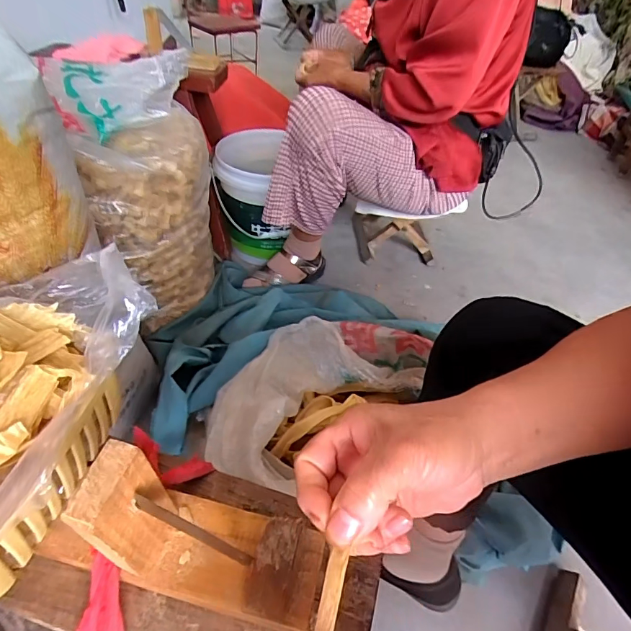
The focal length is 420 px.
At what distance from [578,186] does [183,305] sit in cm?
144.9

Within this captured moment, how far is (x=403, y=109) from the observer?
2.591 ft

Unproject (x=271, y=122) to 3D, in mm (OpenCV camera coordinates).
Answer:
(-155, -683, 1484)

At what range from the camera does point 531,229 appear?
49.85 inches

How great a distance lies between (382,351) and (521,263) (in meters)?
0.75

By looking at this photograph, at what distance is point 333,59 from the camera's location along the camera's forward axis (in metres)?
0.88

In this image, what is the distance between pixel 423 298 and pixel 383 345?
44.9 cm

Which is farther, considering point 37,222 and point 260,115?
point 260,115

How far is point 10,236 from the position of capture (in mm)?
414

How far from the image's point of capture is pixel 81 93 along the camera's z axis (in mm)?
667

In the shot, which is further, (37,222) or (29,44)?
(29,44)

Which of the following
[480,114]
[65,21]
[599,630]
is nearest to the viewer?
[599,630]

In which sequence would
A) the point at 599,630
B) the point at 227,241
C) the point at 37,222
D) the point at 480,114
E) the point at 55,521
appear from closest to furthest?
the point at 55,521
the point at 37,222
the point at 599,630
the point at 480,114
the point at 227,241

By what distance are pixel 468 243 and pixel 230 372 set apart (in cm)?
86.9

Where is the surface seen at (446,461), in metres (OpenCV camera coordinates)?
(0.069, 0.077, 0.221)

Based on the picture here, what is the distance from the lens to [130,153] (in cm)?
70.2

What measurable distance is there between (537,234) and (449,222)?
26.4cm

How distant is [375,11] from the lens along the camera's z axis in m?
0.82

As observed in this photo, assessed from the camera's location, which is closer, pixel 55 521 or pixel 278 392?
pixel 55 521

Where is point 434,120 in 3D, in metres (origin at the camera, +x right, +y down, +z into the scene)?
(0.227, -0.371, 0.796)

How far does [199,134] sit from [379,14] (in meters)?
0.43

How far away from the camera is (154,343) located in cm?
81.2

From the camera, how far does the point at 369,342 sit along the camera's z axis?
661mm
